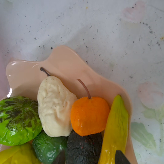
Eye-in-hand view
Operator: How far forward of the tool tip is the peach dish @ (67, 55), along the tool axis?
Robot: ~0.088 meters.
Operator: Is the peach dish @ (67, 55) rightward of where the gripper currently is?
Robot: No.
